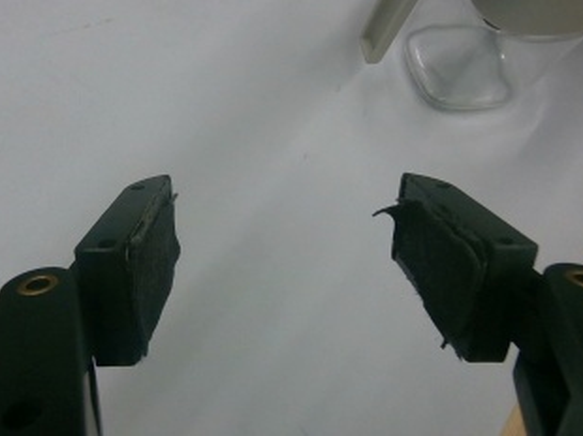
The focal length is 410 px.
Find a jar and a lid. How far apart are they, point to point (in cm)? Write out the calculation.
Jar: at (463, 64), depth ≈ 27.8 cm
Lid: at (390, 23), depth ≈ 22.4 cm
Offset across the image ≈ 6.8 cm
Depth offset = 27.8 - 22.4 = 5.4 cm
Distance = √(offset across the image² + depth offset²) = √(6.8² + 5.4²) = 8.7 cm
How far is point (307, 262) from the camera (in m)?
0.220
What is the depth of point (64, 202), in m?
0.220
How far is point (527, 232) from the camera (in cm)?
23.6
